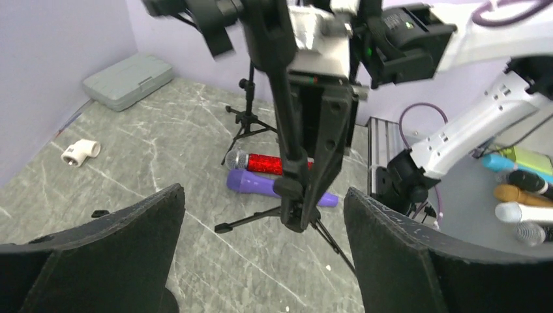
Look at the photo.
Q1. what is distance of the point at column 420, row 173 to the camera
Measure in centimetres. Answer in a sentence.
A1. In this image, the depth of the point at column 420, row 173 is roughly 50.3 centimetres.

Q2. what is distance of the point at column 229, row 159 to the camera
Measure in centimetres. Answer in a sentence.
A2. In this image, the depth of the point at column 229, row 159 is roughly 60.4 centimetres.

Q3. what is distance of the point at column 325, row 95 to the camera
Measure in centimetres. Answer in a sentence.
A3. In this image, the depth of the point at column 325, row 95 is roughly 21.6 centimetres.

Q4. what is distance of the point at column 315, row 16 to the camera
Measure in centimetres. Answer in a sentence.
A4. In this image, the depth of the point at column 315, row 16 is roughly 17.9 centimetres.

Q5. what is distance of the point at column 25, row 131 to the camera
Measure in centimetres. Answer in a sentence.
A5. In this image, the depth of the point at column 25, row 131 is roughly 56.7 centimetres.

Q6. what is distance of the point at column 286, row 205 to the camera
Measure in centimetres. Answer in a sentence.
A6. In this image, the depth of the point at column 286, row 205 is roughly 24.9 centimetres.

